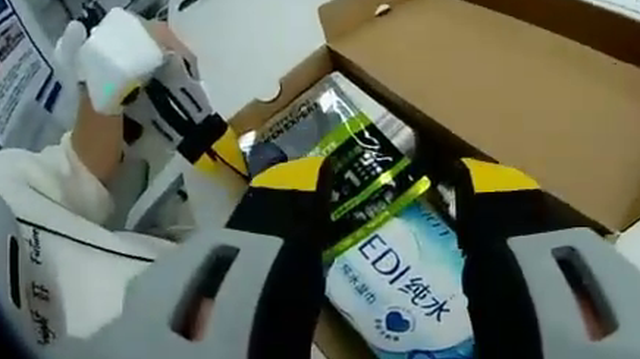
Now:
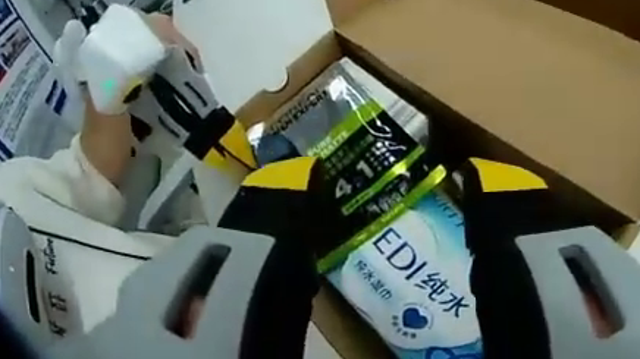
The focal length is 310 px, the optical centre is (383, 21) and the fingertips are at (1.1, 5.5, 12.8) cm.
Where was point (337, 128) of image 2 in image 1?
[326, 139]
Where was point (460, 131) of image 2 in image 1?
[445, 144]
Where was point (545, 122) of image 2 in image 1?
[527, 138]
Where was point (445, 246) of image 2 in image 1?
[428, 253]
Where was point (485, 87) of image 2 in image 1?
[470, 103]
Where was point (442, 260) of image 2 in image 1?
[425, 265]
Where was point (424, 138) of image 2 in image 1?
[411, 150]
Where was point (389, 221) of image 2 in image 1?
[375, 228]
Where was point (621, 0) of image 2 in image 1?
[606, 22]
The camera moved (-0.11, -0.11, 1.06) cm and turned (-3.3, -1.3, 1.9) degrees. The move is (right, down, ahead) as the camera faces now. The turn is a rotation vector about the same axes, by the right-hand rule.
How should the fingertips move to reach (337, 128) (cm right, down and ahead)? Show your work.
Match in image 1: (326, 139)
Lens distortion: small
Corrected for the turn = (326, 139) rotated by (3.3, 1.3, -1.9) degrees = (338, 120)
Shift in y = 120 - 128 = -8 px, too small to triangulate
Depth by eye ~ 23.6 cm
Right of the camera ~ -3.7 cm
Down from the camera ~ 8.6 cm
From the fingertips = (right, down, depth) - fingertips = (-3.7, 8.6, 23.6) - (1.1, 5.5, 12.8) = (-4.8, 3.1, 10.8) cm
Between the fingers? no
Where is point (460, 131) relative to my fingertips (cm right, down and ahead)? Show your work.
Match in image 1: (445, 144)
Lens distortion: small
Corrected for the turn = (445, 144) rotated by (3.3, 1.3, -1.9) degrees = (455, 122)
Shift in y = 122 - 131 = -9 px, too small to triangulate
Depth by eye ~ 19.5 cm
Right of the camera ~ 5.2 cm
Down from the camera ~ 7.4 cm
From the fingertips = (right, down, depth) - fingertips = (5.2, 7.4, 19.5) - (1.1, 5.5, 12.8) = (4.1, 1.9, 6.7) cm
Between the fingers? no
